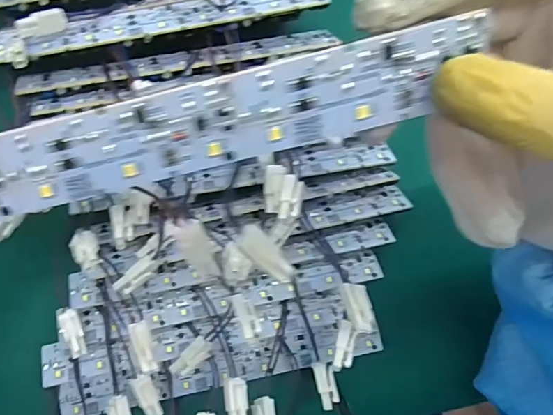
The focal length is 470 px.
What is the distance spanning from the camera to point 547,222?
0.176m

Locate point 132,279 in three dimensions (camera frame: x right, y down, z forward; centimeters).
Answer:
(-7.7, 3.8, 24.0)

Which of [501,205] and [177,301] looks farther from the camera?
[177,301]

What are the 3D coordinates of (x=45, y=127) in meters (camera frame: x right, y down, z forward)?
(-0.059, -0.021, 0.112)

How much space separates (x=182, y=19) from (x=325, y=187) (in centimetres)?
12.7

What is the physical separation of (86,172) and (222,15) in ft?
0.578

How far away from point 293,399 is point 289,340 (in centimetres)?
3.3

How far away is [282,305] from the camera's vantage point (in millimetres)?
290

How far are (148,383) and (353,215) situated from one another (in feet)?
0.498

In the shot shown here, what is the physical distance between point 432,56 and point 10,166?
0.370 feet

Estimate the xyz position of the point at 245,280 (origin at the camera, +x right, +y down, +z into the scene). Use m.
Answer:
(-0.020, 0.044, 0.284)

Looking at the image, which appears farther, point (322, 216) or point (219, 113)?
point (322, 216)

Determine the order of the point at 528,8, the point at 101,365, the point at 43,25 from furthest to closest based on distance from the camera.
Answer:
the point at 101,365 → the point at 43,25 → the point at 528,8

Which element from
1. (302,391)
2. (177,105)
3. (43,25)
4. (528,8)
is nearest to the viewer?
(177,105)

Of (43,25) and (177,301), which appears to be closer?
(43,25)

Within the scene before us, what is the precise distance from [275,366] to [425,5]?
22.0cm

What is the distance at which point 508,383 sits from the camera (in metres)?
0.277

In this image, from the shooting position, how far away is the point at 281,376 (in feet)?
0.936

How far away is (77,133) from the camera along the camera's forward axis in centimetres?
11.5

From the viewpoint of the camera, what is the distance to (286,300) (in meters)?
0.290

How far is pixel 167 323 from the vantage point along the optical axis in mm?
267

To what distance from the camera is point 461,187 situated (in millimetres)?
157

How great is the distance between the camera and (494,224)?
15.3 centimetres
